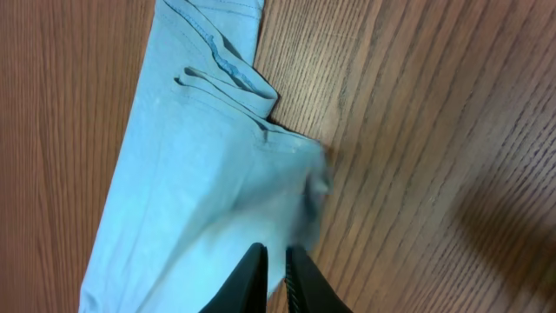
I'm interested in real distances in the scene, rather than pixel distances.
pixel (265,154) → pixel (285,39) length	8.5 cm.
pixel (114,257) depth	31.2 cm.
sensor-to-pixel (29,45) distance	27.5 cm.
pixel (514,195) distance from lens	17.6 cm.
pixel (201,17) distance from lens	21.2 cm.
